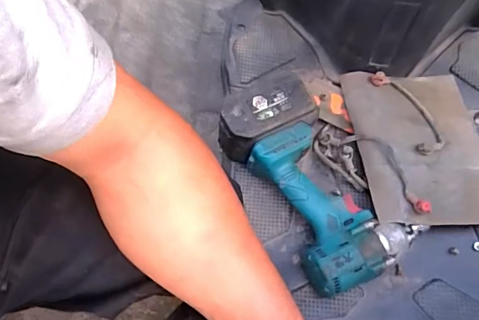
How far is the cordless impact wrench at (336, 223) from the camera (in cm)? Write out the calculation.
Opposite edges: (230, 96), (383, 273)
Real size across the line of sight ≈ 28.0 cm
Size in the image = sqrt((383 - 230)^2 + (273 - 96)^2) = 234 px
Focal length ≈ 430 px
Depth = focal length * real size / size in the image = 430 * 28.0 / 234 = 51.5 cm
